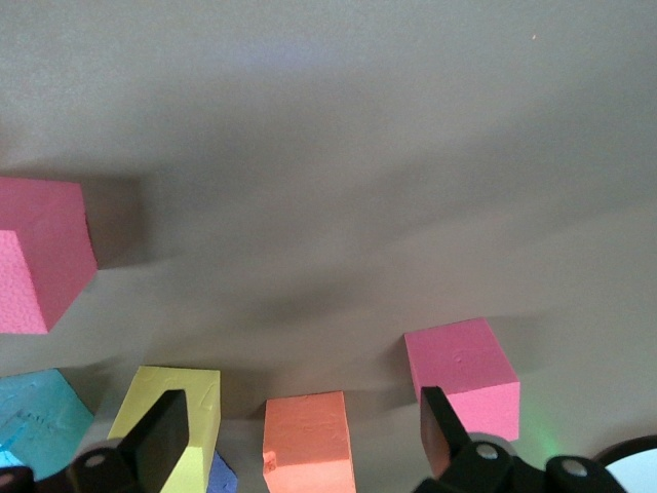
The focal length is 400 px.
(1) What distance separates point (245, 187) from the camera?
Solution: 23.0 centimeters.
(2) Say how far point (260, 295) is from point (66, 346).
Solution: 14.8 centimeters.
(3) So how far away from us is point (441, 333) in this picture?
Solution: 28.4 centimeters.
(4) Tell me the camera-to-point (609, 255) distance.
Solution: 26.5 centimeters.
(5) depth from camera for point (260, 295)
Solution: 26.9 centimeters.
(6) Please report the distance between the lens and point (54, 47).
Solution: 19.0 centimeters.
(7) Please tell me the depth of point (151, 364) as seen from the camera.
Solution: 29.5 centimeters.
